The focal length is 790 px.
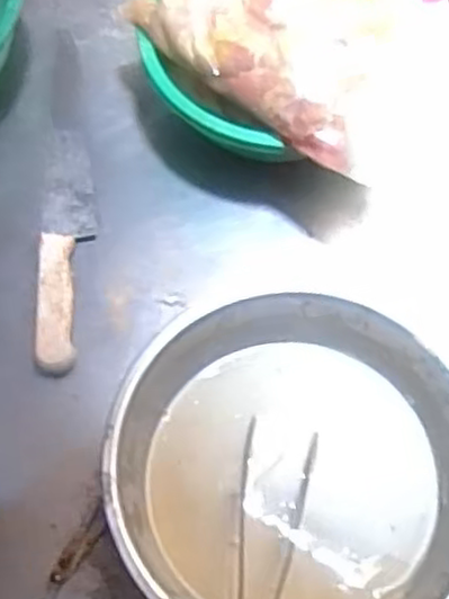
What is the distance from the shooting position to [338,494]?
0.62 m

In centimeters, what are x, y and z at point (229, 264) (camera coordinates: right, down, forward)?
(0.4, -3.2, 73.4)

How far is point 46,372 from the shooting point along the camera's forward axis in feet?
2.29

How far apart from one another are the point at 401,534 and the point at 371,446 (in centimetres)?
7.4

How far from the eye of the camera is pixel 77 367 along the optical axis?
0.70 m

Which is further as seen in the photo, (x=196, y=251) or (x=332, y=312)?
(x=196, y=251)

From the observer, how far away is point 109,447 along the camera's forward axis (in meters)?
0.55

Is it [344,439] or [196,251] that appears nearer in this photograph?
[344,439]

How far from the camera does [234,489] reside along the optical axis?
0.61 metres

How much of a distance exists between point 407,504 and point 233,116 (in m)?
0.36

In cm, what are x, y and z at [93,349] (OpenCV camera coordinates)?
(-11.7, 4.5, 71.1)

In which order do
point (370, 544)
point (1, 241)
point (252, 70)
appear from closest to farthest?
point (370, 544) → point (252, 70) → point (1, 241)

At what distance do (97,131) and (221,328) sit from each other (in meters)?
0.30

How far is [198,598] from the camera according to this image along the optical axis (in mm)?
559

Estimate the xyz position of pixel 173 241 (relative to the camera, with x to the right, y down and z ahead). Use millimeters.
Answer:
(-47, -54, 746)

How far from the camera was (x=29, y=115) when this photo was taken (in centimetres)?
80.5

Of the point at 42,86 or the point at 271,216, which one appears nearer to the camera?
the point at 271,216

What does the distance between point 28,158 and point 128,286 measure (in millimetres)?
171

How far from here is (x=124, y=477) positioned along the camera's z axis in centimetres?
57.3

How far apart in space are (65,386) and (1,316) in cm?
9.2

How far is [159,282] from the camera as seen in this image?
2.404 ft

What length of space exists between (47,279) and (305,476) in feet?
0.94

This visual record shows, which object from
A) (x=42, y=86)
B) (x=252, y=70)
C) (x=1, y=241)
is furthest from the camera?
(x=42, y=86)
